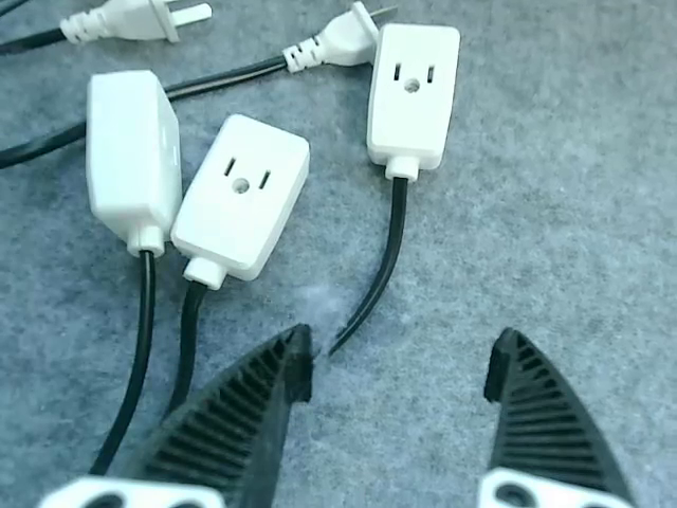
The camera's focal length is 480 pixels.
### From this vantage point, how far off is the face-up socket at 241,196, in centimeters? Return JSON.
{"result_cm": 15}

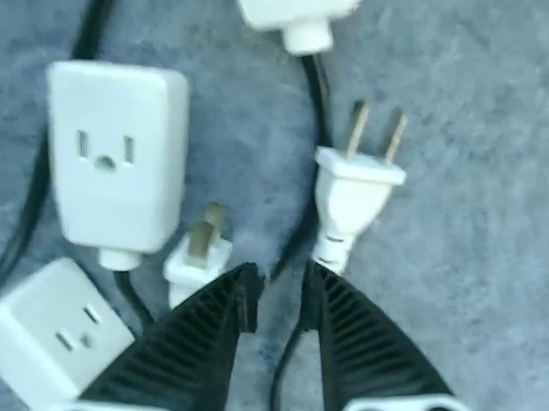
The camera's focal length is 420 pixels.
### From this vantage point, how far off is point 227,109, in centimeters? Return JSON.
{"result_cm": 12}

